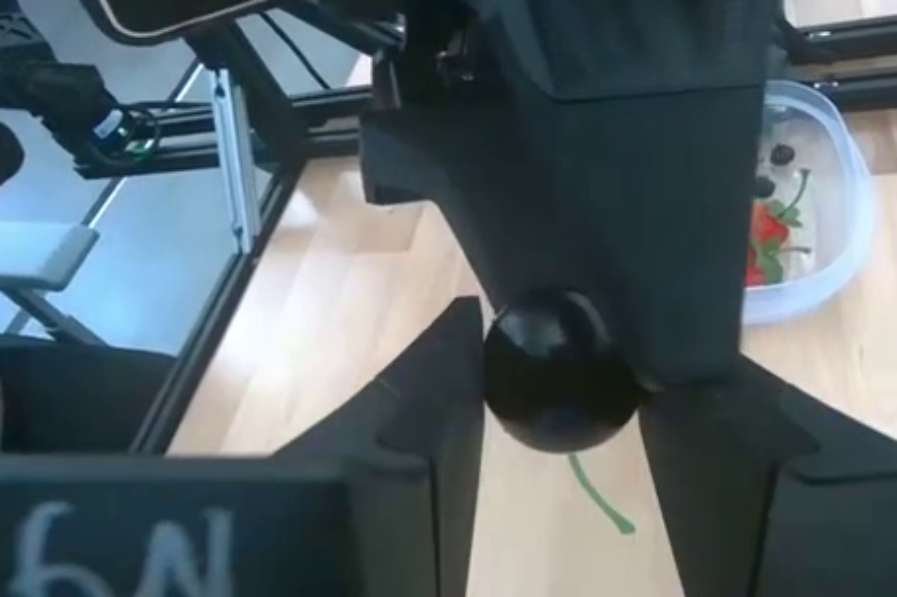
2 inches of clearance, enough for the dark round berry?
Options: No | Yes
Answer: Yes
